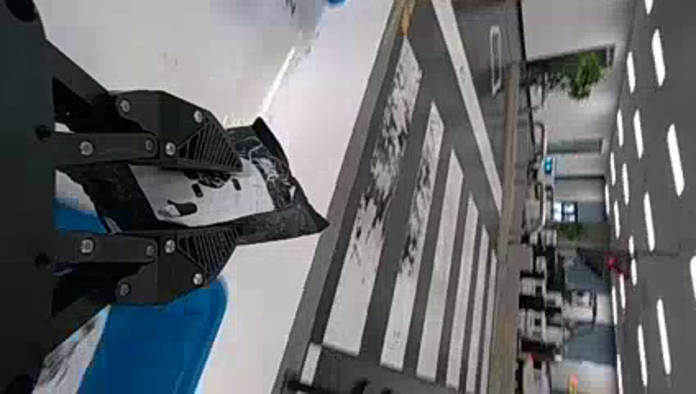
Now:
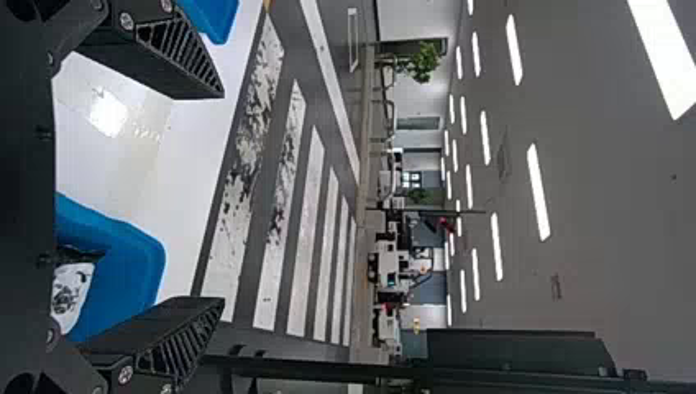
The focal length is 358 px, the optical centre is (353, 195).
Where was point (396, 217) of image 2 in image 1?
[546, 254]
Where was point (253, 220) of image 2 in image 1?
[385, 248]
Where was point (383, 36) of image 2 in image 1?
[530, 54]
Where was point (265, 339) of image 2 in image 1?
[392, 378]
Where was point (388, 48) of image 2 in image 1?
[536, 66]
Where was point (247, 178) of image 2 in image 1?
[380, 202]
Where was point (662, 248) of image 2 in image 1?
out of view
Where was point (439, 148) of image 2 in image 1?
[601, 175]
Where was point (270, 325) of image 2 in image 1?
[398, 364]
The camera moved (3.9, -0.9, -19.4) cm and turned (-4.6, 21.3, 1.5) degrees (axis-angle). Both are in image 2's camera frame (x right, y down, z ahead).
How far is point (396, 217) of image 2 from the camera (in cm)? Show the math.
Same point in image 1: (546, 254)
Lens distortion: small
Corrected for the turn = (546, 254) rotated by (4.6, -21.3, -1.5) degrees = (397, 217)
Parallax in x = 397 - 396 = 1 px, too small to triangulate
Depth by eye ≈ 977.3 cm
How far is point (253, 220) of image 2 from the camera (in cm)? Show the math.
Same point in image 1: (385, 248)
Lens distortion: small
Corrected for the turn = (385, 248) rotated by (4.6, -21.3, -1.5) degrees = (250, 221)
Parallax in x = 250 - 253 = -3 px, too small to triangulate
Depth by eye ≈ 252.3 cm
